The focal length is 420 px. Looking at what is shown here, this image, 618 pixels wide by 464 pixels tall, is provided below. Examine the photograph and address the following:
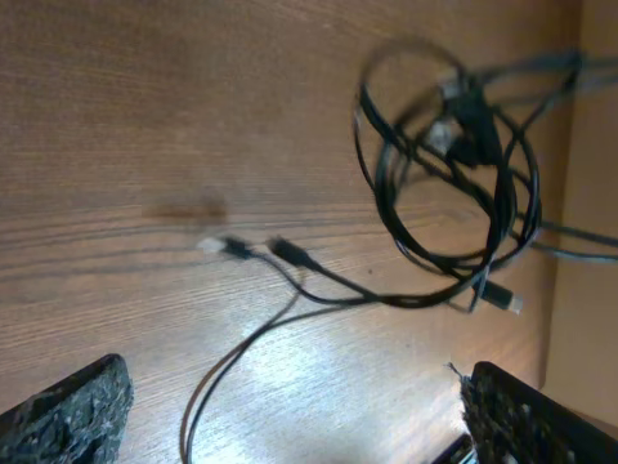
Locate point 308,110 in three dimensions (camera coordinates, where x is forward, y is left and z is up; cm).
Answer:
(31.7, 0.1, 9.2)

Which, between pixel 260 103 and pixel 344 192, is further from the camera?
pixel 344 192

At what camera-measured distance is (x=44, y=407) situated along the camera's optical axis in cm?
6.7

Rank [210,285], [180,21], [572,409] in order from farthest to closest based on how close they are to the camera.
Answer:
[572,409]
[210,285]
[180,21]

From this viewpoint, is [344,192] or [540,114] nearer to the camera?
[344,192]

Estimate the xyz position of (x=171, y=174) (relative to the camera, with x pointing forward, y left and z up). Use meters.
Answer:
(0.249, 0.082, 0.034)

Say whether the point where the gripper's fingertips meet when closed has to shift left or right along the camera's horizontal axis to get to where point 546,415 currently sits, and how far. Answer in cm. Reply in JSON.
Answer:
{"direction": "right", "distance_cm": 4.1}

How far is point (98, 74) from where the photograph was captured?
0.704 feet

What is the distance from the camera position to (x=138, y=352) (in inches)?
9.71

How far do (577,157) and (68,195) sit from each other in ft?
2.758

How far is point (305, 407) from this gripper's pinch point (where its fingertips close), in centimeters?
28.3

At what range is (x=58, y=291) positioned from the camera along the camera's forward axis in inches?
8.40

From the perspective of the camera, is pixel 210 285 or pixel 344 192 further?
pixel 344 192

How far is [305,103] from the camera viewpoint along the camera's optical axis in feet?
1.032

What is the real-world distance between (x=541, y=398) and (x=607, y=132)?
844mm

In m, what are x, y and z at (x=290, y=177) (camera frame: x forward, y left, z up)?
(0.312, 0.014, 0.041)

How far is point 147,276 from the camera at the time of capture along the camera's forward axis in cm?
24.5

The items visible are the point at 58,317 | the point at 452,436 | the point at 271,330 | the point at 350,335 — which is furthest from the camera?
the point at 452,436

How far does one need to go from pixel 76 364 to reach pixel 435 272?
0.373 meters

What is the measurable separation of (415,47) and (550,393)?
784 millimetres

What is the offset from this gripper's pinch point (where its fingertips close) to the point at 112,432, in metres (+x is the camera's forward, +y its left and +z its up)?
(-0.009, 0.039, -0.008)

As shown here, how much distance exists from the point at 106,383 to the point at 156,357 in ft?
0.611

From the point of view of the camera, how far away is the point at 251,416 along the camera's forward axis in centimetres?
31.4

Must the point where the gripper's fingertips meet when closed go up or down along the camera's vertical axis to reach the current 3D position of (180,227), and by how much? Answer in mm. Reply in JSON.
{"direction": "up", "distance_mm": 37}

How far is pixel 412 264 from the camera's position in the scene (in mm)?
443

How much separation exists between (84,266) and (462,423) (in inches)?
21.91

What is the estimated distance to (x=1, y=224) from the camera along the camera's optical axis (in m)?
0.193
